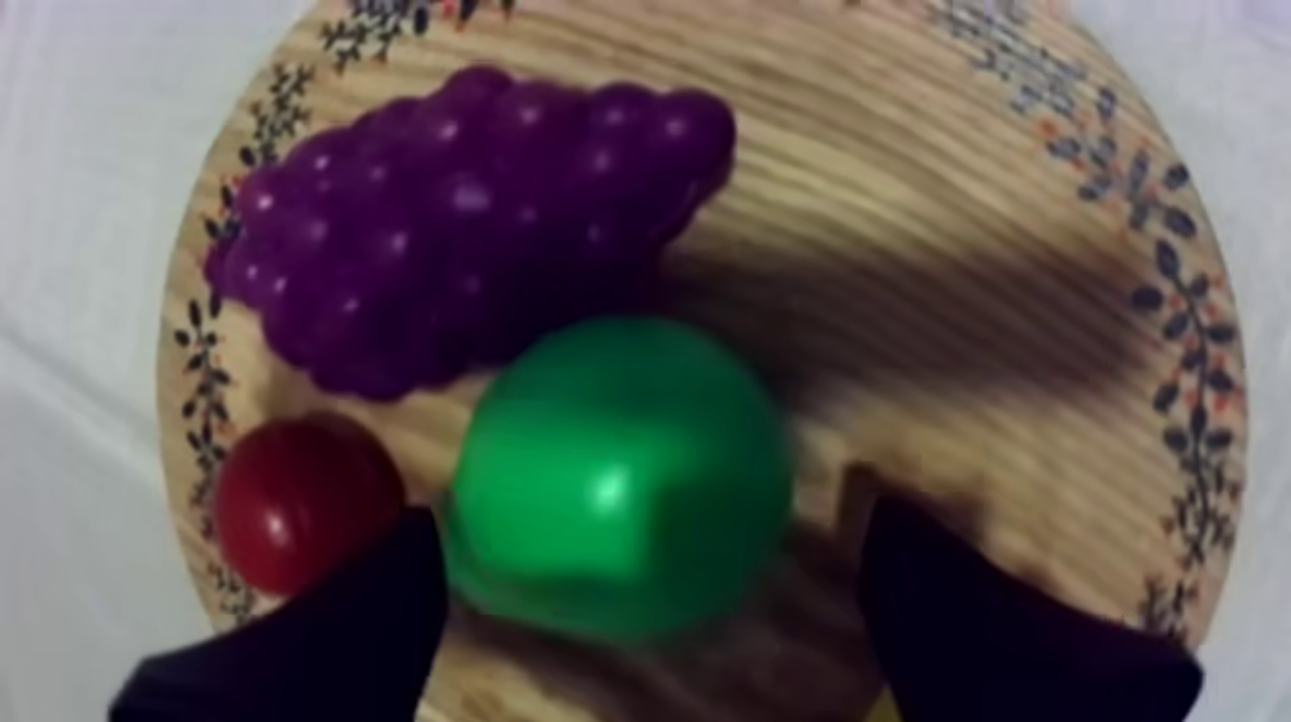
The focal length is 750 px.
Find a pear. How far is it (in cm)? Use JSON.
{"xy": [617, 479], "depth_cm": 12.5}
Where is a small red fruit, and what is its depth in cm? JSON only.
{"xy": [304, 504], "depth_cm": 17.3}
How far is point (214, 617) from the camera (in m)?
0.23
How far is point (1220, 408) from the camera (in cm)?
14.4
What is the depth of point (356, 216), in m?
0.14
